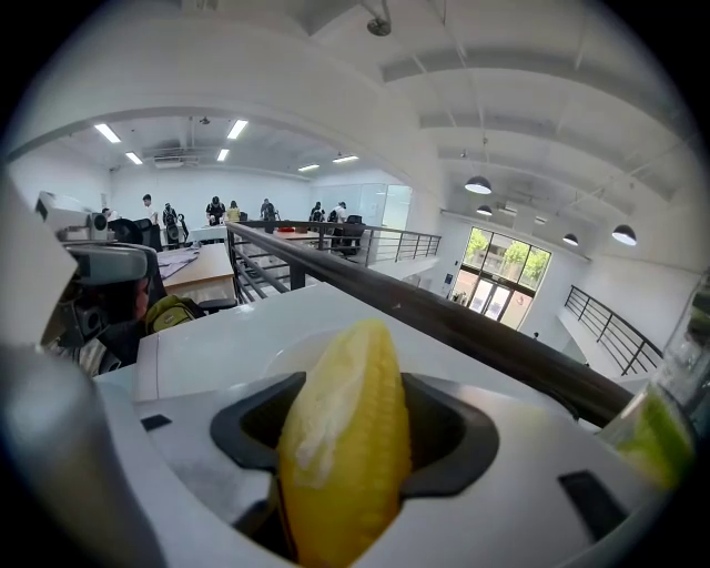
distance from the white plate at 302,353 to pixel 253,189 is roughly 6.34 m
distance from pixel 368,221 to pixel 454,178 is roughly 3.34 m
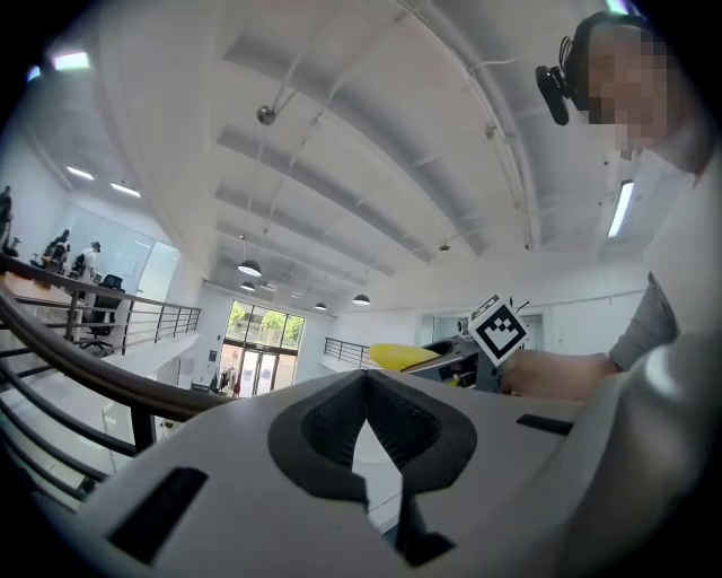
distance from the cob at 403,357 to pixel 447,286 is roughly 4.69 m
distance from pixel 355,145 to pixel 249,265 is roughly 2.95 m
